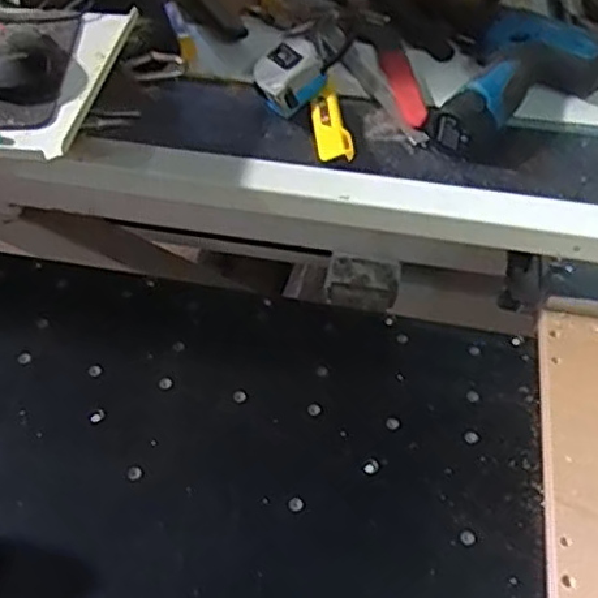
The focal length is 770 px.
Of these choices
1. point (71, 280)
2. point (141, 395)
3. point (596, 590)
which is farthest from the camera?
point (71, 280)

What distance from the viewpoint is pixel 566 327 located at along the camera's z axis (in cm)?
74.5

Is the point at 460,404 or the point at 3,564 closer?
the point at 3,564

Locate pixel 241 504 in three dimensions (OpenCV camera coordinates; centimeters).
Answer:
(-4.7, 17.0, 62.5)

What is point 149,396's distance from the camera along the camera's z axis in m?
0.70

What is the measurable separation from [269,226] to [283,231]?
0.02 meters

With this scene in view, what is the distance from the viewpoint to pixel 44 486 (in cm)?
64.0

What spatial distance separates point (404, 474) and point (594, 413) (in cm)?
17.6

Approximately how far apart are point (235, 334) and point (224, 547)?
0.22 m

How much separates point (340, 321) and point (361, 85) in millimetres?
238

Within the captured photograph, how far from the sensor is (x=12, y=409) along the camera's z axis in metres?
0.69

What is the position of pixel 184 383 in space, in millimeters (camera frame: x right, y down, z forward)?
(-108, 80, 713)

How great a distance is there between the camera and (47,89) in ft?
1.97

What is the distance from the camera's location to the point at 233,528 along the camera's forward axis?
61.1cm

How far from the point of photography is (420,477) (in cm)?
65.8

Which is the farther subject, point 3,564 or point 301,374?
point 301,374

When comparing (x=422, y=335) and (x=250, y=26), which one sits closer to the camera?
(x=422, y=335)

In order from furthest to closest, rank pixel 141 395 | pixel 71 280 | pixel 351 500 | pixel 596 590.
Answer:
1. pixel 71 280
2. pixel 141 395
3. pixel 351 500
4. pixel 596 590

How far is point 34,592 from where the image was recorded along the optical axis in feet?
1.87

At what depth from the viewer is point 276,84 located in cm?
72.4

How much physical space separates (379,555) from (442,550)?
1.99 inches

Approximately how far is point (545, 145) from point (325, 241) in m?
0.40

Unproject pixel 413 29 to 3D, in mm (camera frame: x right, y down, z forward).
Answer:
(128, -302, 884)
